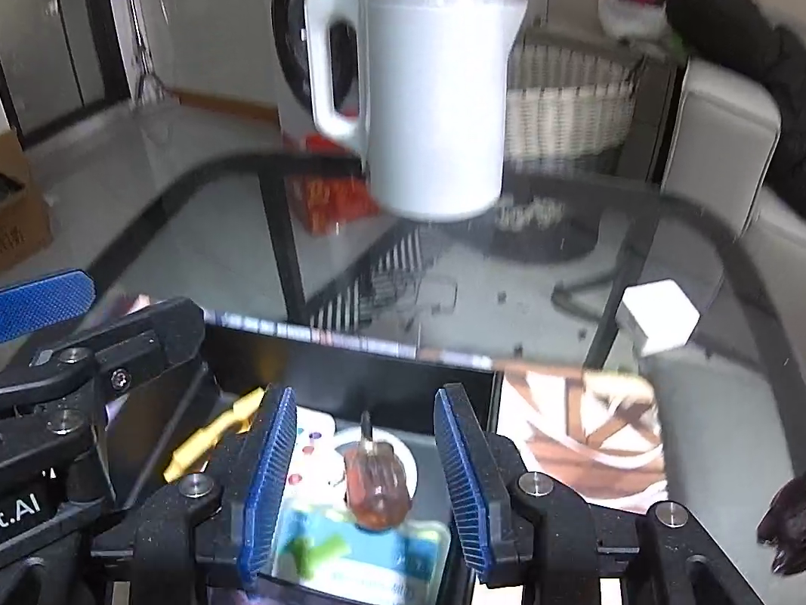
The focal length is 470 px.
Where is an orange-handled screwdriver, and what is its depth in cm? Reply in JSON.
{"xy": [377, 486], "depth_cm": 17.8}
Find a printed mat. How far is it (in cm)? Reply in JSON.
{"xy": [572, 441], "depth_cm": 24.9}
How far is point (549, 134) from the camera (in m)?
0.825
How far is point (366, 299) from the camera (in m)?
0.362
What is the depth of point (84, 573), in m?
0.057
